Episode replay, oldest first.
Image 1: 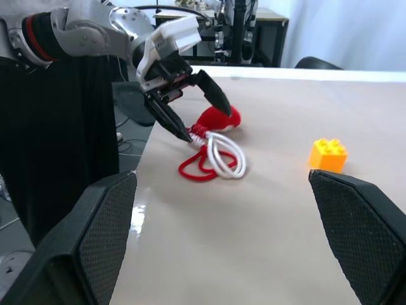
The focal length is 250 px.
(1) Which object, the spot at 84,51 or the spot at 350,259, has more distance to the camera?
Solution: spot at 84,51
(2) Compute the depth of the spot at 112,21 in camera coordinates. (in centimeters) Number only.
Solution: 30.1
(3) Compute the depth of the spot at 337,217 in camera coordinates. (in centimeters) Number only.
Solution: 8.3
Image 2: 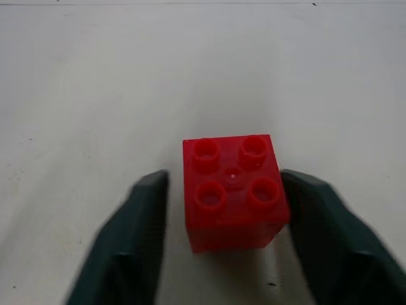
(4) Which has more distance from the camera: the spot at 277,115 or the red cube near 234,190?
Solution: spot at 277,115
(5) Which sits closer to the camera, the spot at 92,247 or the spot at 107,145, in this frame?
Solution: spot at 92,247
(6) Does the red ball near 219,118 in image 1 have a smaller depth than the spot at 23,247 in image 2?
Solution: No
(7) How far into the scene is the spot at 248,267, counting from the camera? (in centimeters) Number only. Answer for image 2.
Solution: 9.0
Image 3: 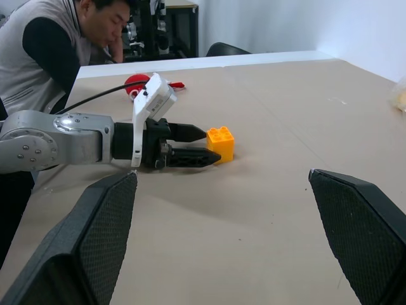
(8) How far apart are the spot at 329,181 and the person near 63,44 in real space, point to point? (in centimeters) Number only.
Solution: 95.3
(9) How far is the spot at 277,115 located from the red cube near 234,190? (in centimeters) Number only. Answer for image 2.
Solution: 6.6
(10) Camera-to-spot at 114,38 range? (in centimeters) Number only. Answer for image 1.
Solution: 30.6
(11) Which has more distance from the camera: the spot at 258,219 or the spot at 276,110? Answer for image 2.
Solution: spot at 276,110
